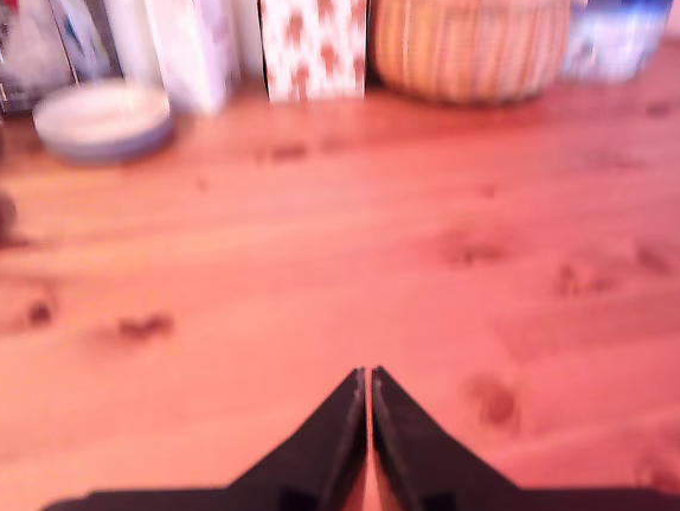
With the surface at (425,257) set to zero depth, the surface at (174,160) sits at 11.9 centimetres.
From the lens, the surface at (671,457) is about 27.0 centimetres away.
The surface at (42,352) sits 33.3 centimetres from the camera.
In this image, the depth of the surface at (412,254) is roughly 40.2 centimetres.
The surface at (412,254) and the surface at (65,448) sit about 25.3 centimetres from each other.
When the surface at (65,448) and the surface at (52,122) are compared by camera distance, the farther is the surface at (52,122).
